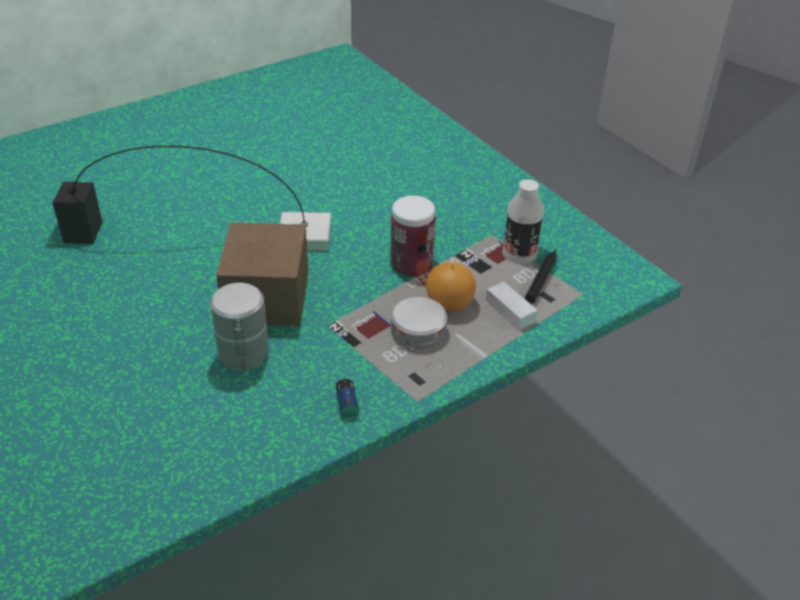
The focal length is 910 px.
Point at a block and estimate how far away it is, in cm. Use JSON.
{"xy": [511, 305], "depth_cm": 140.3}
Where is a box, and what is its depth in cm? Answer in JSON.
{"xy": [268, 266], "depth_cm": 134.9}
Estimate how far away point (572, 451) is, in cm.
223.5
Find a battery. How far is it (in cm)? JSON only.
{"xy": [347, 397], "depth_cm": 125.2}
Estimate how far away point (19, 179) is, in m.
1.677
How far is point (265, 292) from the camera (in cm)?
135.2
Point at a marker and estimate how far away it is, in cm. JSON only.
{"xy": [541, 278], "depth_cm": 146.5}
